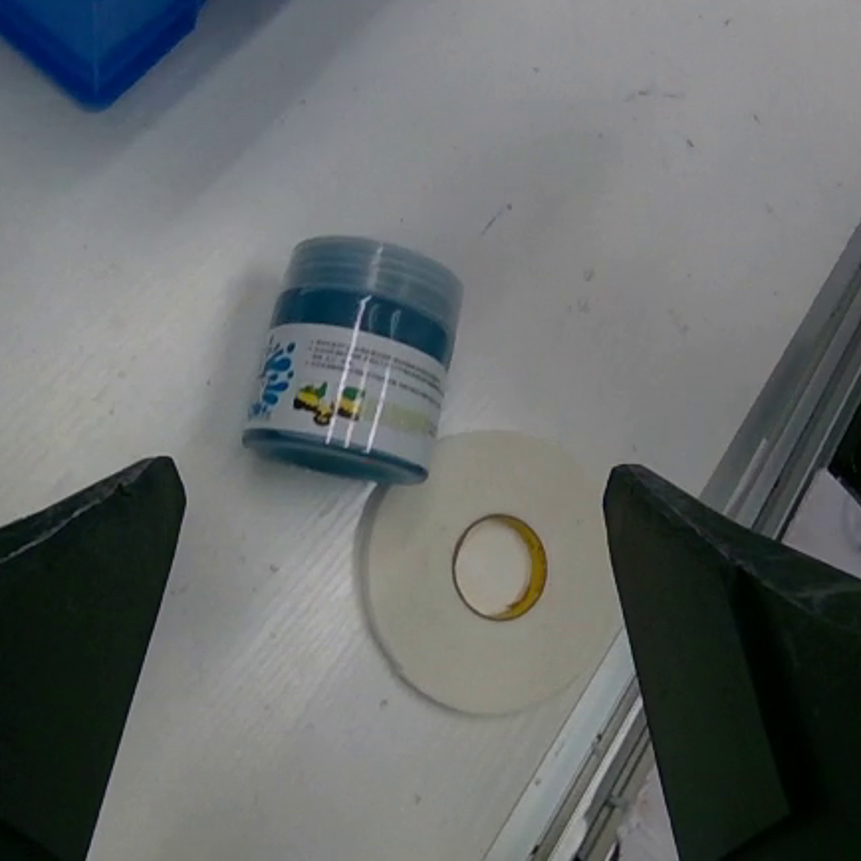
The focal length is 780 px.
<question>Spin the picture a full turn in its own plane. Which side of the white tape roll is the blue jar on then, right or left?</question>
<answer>Left</answer>
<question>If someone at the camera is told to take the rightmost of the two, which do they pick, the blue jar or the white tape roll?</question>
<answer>The white tape roll</answer>
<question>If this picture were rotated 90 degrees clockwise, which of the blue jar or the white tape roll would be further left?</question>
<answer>The white tape roll</answer>
